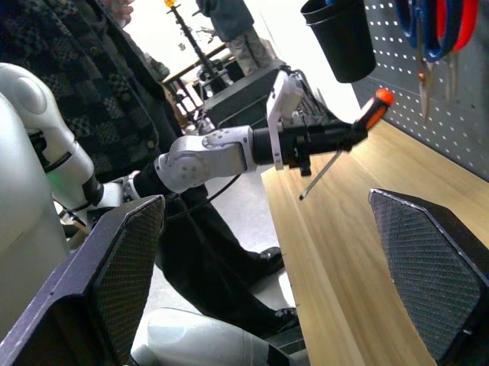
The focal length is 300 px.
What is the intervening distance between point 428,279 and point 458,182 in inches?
16.53

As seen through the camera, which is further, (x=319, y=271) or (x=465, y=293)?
(x=319, y=271)

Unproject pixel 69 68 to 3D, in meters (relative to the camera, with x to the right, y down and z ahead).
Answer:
(-0.364, -0.243, 0.631)

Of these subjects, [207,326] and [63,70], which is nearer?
[207,326]

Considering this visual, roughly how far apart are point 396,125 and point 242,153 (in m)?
0.39

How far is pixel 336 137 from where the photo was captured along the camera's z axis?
35.8 cm

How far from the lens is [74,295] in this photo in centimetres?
5.6

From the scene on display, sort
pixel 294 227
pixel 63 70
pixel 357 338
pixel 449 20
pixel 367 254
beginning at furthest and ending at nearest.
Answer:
pixel 63 70, pixel 294 227, pixel 367 254, pixel 357 338, pixel 449 20

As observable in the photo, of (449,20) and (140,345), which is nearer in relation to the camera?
(449,20)

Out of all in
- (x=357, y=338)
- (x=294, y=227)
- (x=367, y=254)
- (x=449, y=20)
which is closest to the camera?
(x=449, y=20)

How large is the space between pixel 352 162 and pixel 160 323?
43.9 centimetres

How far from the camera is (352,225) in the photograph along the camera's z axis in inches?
18.01

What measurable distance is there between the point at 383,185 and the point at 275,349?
0.32 meters

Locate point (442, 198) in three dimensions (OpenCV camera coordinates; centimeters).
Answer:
(27.1, 2.2, 40.3)

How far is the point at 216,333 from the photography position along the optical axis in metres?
0.46

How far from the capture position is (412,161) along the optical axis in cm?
49.3

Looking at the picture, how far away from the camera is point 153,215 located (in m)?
0.09

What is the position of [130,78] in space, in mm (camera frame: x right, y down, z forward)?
(-297, -280, 801)

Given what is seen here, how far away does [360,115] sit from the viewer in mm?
363

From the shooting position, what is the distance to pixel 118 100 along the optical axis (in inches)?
28.68

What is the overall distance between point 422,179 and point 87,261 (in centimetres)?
49.1

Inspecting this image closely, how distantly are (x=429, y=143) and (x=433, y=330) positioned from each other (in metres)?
0.51

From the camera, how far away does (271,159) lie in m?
0.38
